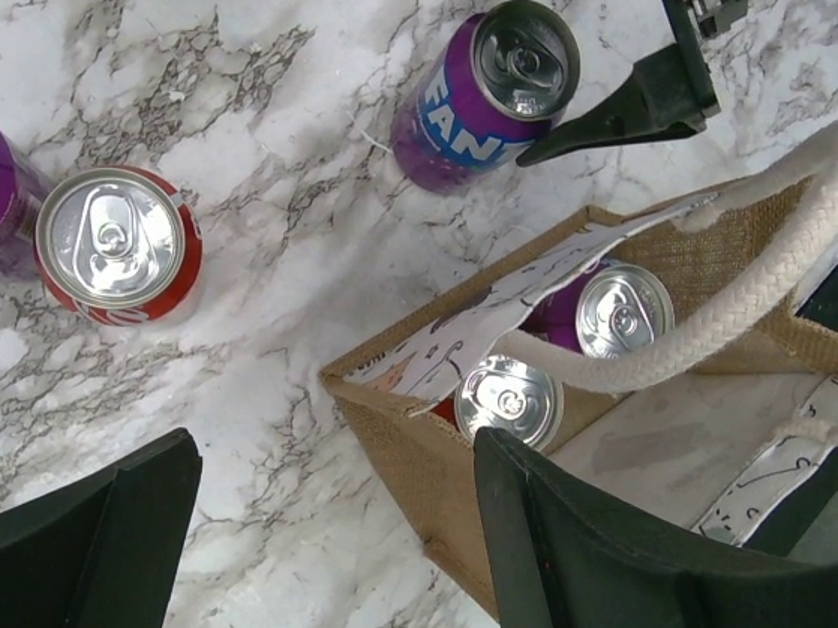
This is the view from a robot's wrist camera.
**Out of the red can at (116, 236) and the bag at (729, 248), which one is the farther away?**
the bag

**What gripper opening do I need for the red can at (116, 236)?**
6 cm

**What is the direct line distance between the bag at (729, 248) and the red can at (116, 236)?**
28 cm

